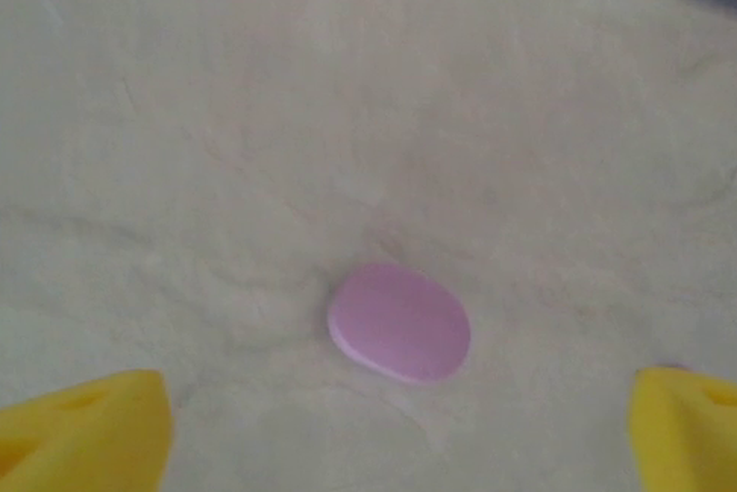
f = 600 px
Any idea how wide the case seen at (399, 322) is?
Approximately 4.2 cm.
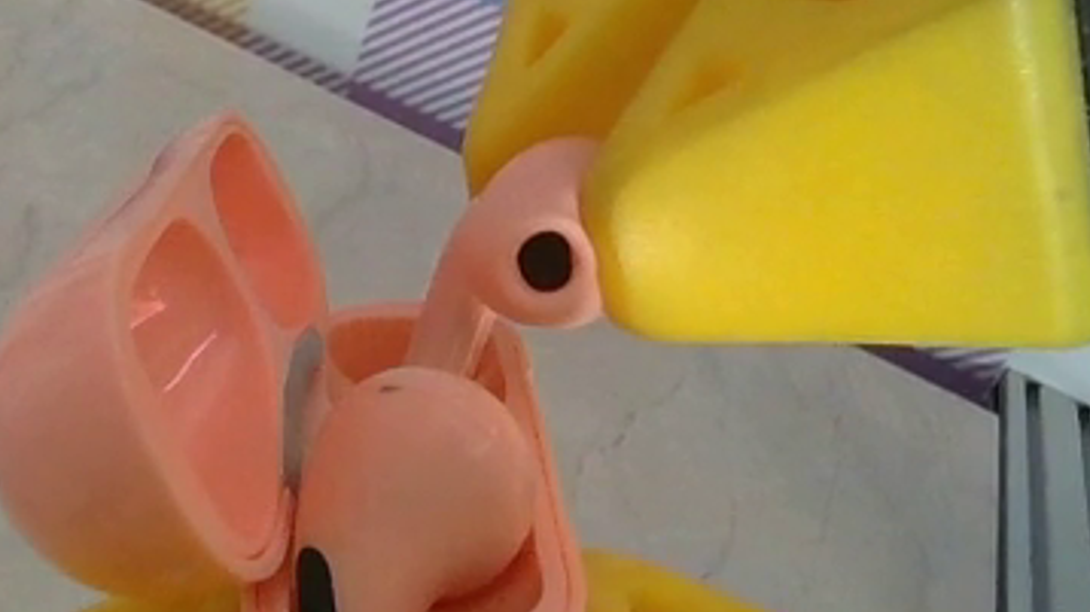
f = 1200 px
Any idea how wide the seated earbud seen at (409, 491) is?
Approximately 1.4 cm.
